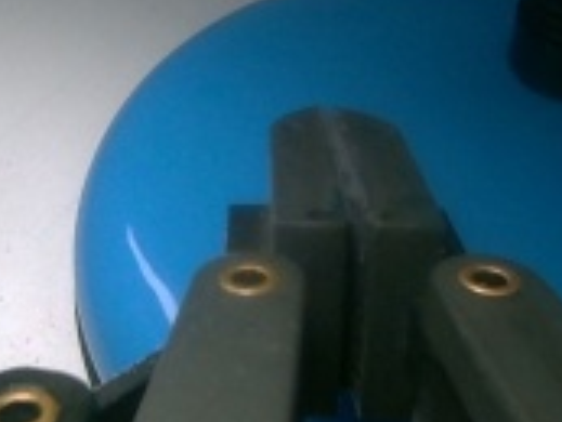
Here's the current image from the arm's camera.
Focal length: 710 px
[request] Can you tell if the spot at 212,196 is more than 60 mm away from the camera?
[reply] Yes.
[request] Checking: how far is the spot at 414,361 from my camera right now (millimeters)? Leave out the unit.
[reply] 76
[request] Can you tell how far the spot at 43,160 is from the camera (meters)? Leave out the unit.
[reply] 0.170
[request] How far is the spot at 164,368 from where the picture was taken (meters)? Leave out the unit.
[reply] 0.059
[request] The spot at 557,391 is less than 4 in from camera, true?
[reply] Yes.
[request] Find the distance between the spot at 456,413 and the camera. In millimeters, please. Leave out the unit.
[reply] 70
